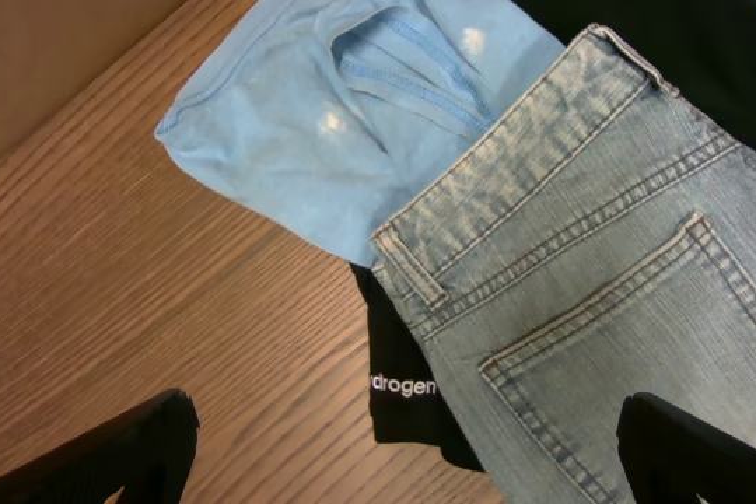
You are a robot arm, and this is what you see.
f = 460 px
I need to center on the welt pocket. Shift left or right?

Right

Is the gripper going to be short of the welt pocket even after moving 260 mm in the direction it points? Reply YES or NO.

NO

